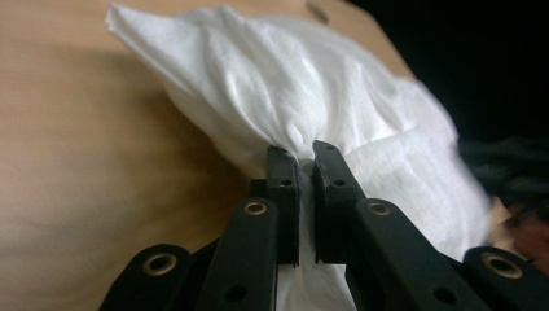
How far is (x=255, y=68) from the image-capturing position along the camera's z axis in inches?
5.54

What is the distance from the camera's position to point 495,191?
219 mm

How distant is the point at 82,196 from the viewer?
138mm

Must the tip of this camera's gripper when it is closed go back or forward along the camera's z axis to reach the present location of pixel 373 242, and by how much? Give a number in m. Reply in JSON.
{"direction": "back", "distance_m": 0.052}

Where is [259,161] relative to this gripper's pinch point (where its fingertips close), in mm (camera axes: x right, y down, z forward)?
(-17, -5, 20)

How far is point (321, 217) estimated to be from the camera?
83 millimetres

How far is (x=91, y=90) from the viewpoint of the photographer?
17.1cm

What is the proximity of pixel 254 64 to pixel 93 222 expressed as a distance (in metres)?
0.111

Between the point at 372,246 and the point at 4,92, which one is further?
the point at 4,92

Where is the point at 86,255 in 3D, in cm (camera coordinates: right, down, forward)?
(-8.6, 4.5, 12.6)

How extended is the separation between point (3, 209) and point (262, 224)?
125 mm

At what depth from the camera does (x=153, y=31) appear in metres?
0.139

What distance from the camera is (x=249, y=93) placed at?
4.87 inches

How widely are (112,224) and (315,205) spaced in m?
0.107

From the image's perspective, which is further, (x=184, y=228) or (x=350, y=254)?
(x=184, y=228)

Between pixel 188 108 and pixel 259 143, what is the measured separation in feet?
0.158

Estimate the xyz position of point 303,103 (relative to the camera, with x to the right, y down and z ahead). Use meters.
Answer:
(0.013, -0.024, 0.129)

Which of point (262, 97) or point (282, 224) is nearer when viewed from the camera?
point (282, 224)

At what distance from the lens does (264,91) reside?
4.95 inches

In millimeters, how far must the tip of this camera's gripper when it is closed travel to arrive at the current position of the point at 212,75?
61

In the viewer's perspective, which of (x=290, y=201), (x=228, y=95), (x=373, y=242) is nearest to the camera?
(x=373, y=242)

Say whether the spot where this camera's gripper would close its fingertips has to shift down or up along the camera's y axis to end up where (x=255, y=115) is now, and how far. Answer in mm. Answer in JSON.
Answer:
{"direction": "up", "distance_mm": 24}

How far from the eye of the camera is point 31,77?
15.5 centimetres

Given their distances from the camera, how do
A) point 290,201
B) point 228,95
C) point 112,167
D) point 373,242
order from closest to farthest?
point 373,242, point 290,201, point 228,95, point 112,167

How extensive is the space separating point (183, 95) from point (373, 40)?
55.8 centimetres

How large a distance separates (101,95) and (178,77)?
73 millimetres

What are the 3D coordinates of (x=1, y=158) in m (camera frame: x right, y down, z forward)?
(-0.125, 0.001, 0.128)
